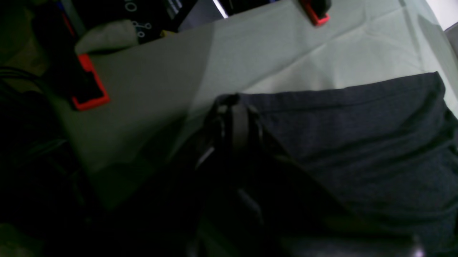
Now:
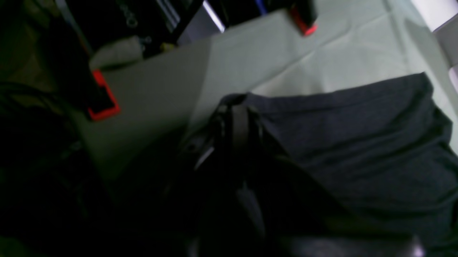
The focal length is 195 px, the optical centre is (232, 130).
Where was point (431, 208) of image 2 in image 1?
[440, 215]
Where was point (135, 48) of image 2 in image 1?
[129, 32]
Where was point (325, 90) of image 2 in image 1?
[335, 85]
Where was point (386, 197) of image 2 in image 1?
[395, 203]
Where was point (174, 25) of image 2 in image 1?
[175, 11]
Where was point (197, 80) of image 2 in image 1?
[197, 69]
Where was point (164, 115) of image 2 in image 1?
[159, 107]
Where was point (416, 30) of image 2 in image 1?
[429, 28]
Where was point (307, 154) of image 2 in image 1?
[314, 154]
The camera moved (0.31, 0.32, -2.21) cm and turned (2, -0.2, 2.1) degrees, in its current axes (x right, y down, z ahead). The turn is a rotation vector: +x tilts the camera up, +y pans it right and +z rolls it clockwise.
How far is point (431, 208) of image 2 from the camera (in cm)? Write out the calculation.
Match in image 1: (440, 215)
Lens distortion: too large to triangulate
Estimated depth ≈ 30.9 cm
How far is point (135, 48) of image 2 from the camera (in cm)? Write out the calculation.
Match in image 1: (129, 32)
Lens distortion: small
Without the rotation = (129, 32) rotated by (-2, 0.2, -2.1) degrees = (128, 44)
Parallax in x = 128 - 135 = -7 px, too small to triangulate
Estimated depth ≈ 26.0 cm
